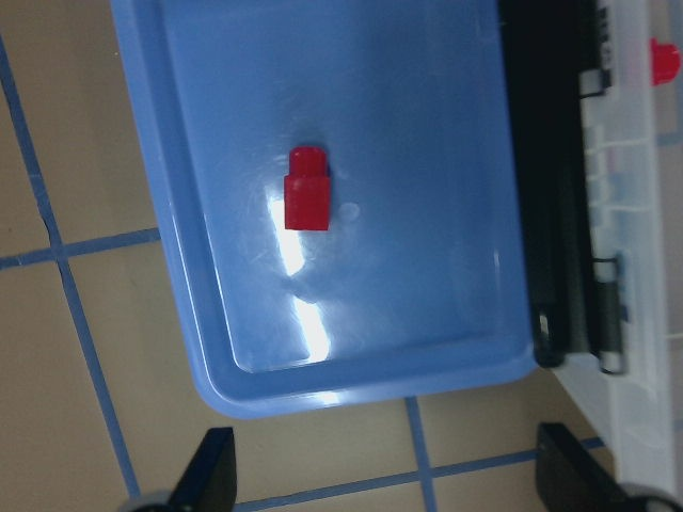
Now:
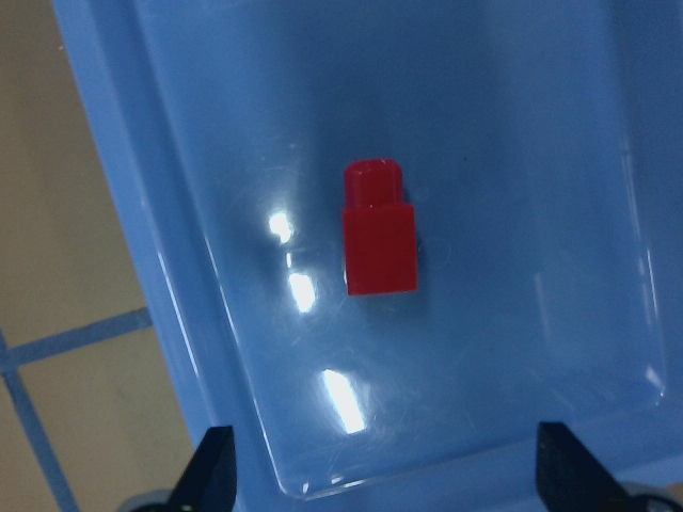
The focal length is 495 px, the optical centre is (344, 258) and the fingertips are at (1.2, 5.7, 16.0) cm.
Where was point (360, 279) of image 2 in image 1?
[292, 219]
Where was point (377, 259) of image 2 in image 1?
[303, 208]
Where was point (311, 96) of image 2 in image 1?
[274, 102]
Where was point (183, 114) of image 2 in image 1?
[191, 106]
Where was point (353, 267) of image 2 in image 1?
[289, 212]
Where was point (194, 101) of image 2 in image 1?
[199, 98]
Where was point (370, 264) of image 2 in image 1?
[299, 211]
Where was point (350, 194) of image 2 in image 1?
[291, 167]
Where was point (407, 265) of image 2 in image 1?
[322, 215]
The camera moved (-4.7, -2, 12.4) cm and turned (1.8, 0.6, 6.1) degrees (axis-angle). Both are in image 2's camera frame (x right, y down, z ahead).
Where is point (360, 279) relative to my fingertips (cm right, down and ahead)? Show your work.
In image 1: (292, 219)
Lens distortion: small
With the camera's turn undone = (292, 219) rotated by (-1.8, -0.6, -6.1) degrees = (284, 241)
Shift in x = 284 - 360 = -76 px
Pixels from centre = 284 - 344 = -60 px
Depth = (focal length * move right - pixels from centre * move ahead) / shift = (495 * (-4.7) - (-60) * 12.4) / (-76) = (-2326.5 - (-744)) / (-76) = -1582.5 / (-76) = 20.8 cm
Right of the camera = (x - centre x) * depth / focal length = (360 - 344) * 20.8 / 495 = 0.7 cm
Down from the camera = (y - centre y) * depth / focal length = (279 - 258) * 20.8 / 495 = 0.9 cm
Offset = (right, down, depth) - fingertips = (0.7, 0.9, 20.8) - (1.2, 5.7, 16.0) = (-0.5, -4.8, 4.8) cm
Between the fingers? no
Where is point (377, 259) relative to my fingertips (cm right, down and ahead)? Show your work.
In image 1: (303, 208)
Lens distortion: small
With the camera's turn undone = (303, 208) rotated by (-1.8, -0.6, -6.1) degrees = (294, 228)
Shift in x = 294 - 377 = -83 px
Pixels from centre = 294 - 344 = -50 px
Depth = (focal length * move right - pixels from centre * move ahead) / shift = (495 * (-4.7) - (-50) * 12.4) / (-83) = (-2326.5 - (-620)) / (-83) = -1706.5 / (-83) = 20.6 cm
Right of the camera = (x - centre x) * depth / focal length = (377 - 344) * 20.6 / 495 = 1.4 cm
Down from the camera = (y - centre y) * depth / focal length = (259 - 258) * 20.6 / 495 = 0.0 cm
Offset = (right, down, depth) - fingertips = (1.4, 0.0, 20.6) - (1.2, 5.7, 16.0) = (0.2, -5.7, 4.6) cm
Between the fingers? no
